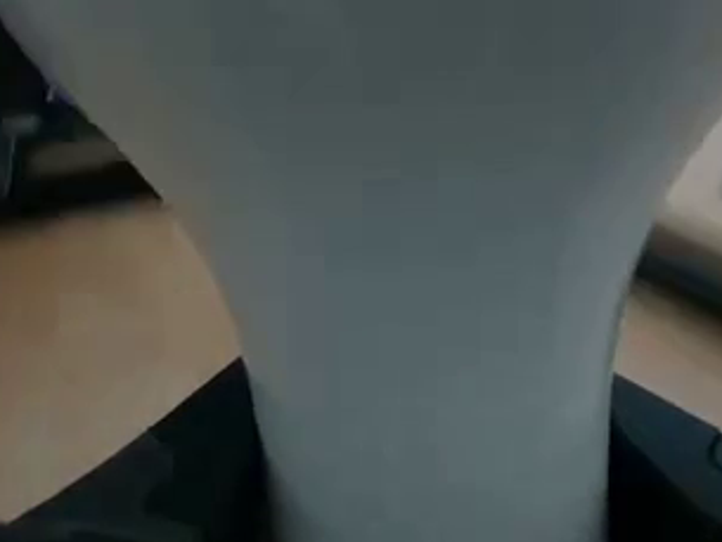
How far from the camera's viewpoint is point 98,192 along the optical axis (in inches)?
21.39

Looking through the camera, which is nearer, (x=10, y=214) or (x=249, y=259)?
(x=249, y=259)

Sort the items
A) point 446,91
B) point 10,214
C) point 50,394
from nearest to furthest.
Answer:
point 446,91, point 50,394, point 10,214

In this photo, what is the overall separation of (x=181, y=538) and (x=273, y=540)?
0.03m

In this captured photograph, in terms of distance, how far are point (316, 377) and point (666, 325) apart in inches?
12.24

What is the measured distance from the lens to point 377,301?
0.06 metres

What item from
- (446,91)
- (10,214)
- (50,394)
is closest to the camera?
(446,91)

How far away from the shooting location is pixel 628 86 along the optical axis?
5.3cm

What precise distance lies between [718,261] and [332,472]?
383mm

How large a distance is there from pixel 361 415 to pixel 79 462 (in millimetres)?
239

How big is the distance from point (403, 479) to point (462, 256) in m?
0.02

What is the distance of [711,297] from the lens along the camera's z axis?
0.34 m

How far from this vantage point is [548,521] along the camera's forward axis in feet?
0.23

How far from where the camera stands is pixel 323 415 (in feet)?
0.22

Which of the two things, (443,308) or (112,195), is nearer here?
(443,308)

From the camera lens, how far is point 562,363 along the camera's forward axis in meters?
0.07

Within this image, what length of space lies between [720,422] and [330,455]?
0.25 metres

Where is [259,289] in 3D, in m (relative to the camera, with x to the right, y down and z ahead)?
(-0.009, 0.002, 0.065)

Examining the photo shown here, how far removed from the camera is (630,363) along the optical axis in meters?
0.32

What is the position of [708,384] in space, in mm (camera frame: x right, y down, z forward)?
(131, 43, 299)

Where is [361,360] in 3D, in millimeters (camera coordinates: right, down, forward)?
(0, 7, 64)

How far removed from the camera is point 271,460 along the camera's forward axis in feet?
0.25

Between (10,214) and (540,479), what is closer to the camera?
(540,479)
